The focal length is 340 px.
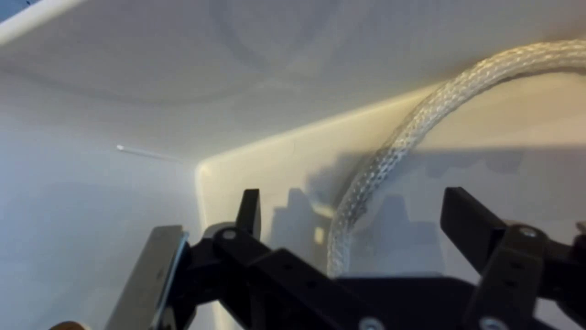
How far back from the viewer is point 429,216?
0.196 metres

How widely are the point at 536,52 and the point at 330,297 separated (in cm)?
18.6

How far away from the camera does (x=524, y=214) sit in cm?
18.3

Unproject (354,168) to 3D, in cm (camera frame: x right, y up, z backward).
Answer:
(3.9, -0.2, -21.1)

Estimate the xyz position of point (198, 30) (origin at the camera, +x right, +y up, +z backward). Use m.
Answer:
(-0.039, 0.057, -0.141)

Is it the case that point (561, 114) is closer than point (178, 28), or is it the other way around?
point (178, 28)

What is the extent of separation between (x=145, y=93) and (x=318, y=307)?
14.4 cm

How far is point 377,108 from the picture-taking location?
0.685 ft

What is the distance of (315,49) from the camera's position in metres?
0.171

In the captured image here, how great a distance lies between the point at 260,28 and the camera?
149 millimetres

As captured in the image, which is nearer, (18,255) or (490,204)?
(18,255)

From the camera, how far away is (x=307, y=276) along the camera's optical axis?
3.38 inches

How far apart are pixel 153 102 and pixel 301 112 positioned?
0.087 meters

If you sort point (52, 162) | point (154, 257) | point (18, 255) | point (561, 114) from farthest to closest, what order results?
point (561, 114) > point (52, 162) > point (18, 255) > point (154, 257)

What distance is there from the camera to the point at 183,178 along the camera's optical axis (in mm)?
233

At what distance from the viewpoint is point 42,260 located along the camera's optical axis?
0.141m

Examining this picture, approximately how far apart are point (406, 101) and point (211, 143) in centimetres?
13.1
